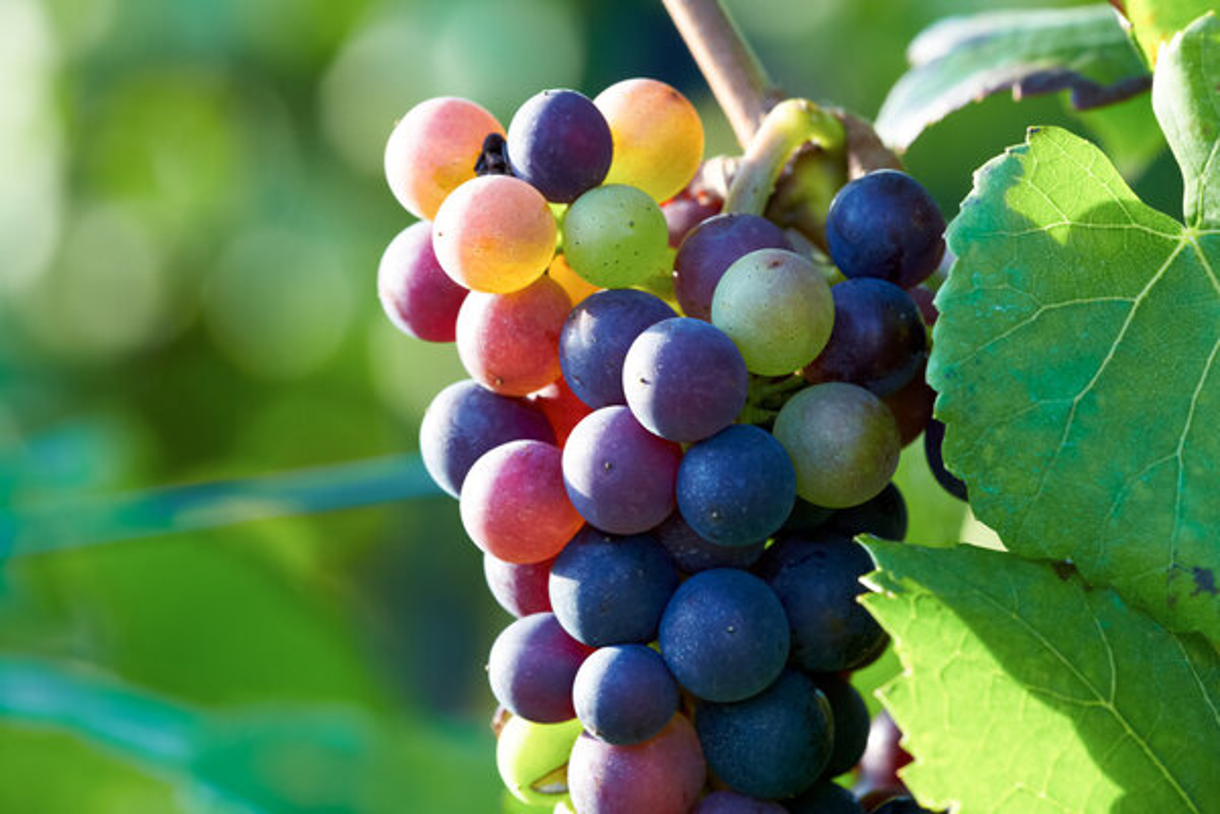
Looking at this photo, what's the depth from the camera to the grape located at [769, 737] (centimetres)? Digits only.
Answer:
21.8
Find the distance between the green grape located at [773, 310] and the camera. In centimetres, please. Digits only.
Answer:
21.5
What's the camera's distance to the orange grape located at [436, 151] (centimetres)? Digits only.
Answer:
23.4
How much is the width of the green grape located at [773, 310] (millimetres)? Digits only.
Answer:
13
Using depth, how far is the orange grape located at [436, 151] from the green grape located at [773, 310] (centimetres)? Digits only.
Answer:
4.7
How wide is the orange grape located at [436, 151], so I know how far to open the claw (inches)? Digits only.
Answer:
0.6
